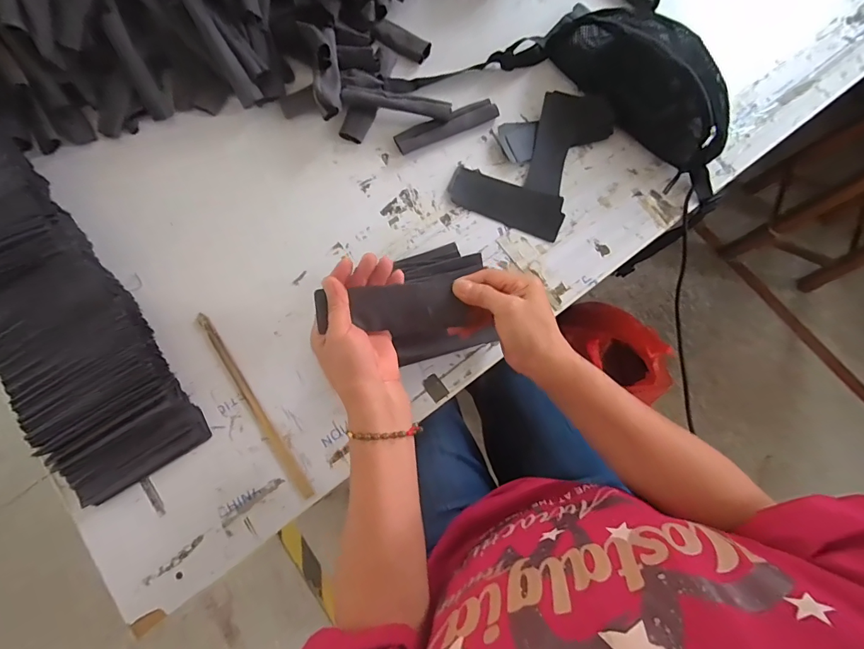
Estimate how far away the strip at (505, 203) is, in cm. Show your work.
Edge pixels: (449, 181), (562, 222)
Actual size ≈ 16.6 cm
Apparent size = √((562 - 449)² + (222 - 181)²) = 120 px
Focal length ≈ 430 px
Depth = focal length × actual size / apparent size = 430 × 16.6 / 120 = 59.5 cm
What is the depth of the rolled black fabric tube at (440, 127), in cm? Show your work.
Edge pixels: (396, 145), (497, 106)
Actual size ≈ 15.4 cm
Apparent size = √((497 - 396)² + (145 - 106)²) = 108 px
Depth = focal length × actual size / apparent size = 430 × 15.4 / 108 = 61.3 cm
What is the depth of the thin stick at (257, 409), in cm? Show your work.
Edge pixels: (197, 315), (310, 497)
Actual size ≈ 26.6 cm
Apparent size = √((310 - 197)² + (497 - 315)²) = 214 px
Depth = focal length × actual size / apparent size = 430 × 26.6 / 214 = 53.4 cm
